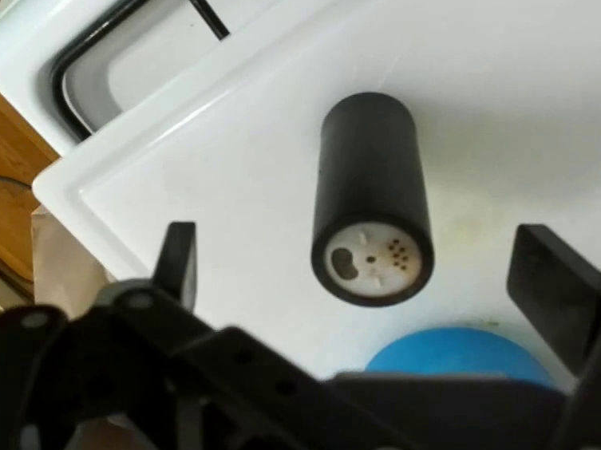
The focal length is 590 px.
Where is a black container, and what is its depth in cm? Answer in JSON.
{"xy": [373, 257], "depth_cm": 18.2}
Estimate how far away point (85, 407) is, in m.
0.115
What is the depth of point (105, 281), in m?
0.595
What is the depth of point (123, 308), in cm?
11.2
